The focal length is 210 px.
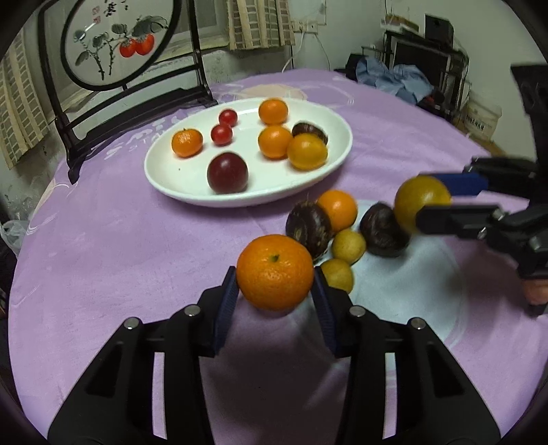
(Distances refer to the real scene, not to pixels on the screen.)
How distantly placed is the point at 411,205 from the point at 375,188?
0.367 feet

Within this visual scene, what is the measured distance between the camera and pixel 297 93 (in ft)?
1.310

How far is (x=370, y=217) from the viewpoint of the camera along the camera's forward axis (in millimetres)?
155

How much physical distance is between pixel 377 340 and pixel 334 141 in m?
0.231

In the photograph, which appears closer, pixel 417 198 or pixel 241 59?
pixel 417 198

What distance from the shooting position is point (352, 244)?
5.48 inches

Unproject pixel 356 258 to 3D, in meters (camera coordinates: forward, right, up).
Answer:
(0.139, 0.058, -0.029)

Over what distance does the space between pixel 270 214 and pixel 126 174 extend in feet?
0.747

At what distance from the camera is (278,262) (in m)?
0.113

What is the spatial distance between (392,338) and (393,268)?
97 millimetres

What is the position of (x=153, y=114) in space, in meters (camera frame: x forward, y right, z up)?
(0.367, -0.265, 0.226)

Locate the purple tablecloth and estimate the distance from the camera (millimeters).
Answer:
[120, 246], 165 millimeters

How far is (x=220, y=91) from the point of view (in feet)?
1.509

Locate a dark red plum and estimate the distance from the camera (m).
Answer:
[227, 173], 0.173 m

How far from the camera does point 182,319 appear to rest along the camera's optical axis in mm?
67

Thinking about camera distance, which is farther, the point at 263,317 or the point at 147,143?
the point at 147,143

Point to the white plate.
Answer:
(164,178)

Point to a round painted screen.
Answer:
(116, 38)

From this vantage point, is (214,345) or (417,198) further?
(417,198)

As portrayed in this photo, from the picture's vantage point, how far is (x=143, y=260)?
0.512 feet

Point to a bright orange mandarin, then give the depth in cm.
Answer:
[275,272], 11.0 cm

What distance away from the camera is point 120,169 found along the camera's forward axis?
0.843 feet
